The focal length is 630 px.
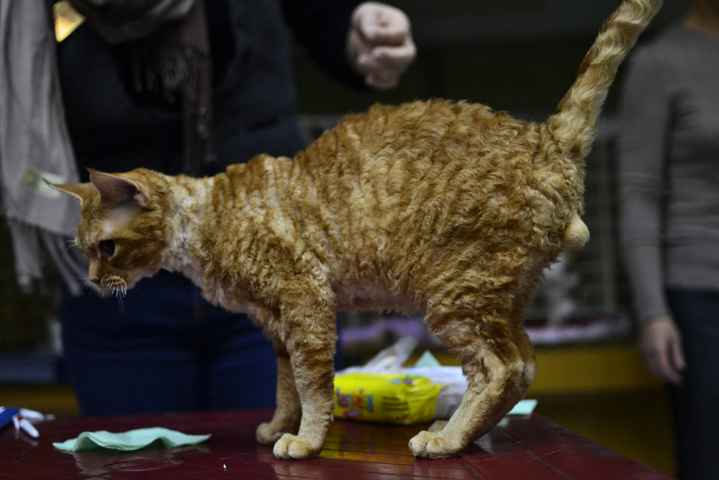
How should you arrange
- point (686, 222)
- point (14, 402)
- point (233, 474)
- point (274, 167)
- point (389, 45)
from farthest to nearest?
1. point (14, 402)
2. point (686, 222)
3. point (389, 45)
4. point (274, 167)
5. point (233, 474)

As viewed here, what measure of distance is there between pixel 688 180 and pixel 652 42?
0.35 meters

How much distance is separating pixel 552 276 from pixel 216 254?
6.55ft

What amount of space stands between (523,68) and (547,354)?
2.63 m

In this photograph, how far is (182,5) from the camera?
1070 mm

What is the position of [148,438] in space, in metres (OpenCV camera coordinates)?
(-0.31, 0.29, 0.92)

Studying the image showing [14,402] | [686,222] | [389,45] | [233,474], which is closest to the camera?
[233,474]

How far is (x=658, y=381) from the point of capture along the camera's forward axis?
227 centimetres

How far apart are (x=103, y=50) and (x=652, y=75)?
118 cm

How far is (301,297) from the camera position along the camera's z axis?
0.82 meters

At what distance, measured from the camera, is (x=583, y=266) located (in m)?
3.45

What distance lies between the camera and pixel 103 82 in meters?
1.11

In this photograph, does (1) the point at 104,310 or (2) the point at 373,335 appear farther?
(2) the point at 373,335

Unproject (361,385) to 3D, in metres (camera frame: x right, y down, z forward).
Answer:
(0.00, 0.24, 1.03)

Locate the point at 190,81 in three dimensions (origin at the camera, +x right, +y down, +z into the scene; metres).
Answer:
(-0.30, -0.28, 1.12)

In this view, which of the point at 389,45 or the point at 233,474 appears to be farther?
the point at 389,45

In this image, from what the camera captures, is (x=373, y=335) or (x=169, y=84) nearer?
(x=169, y=84)

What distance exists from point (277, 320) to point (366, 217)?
184 millimetres

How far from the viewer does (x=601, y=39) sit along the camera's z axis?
0.78 meters

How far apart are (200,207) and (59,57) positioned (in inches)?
19.8

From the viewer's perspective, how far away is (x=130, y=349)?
3.86 ft

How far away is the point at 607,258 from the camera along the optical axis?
3166 mm

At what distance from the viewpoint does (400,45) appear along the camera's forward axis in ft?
3.61
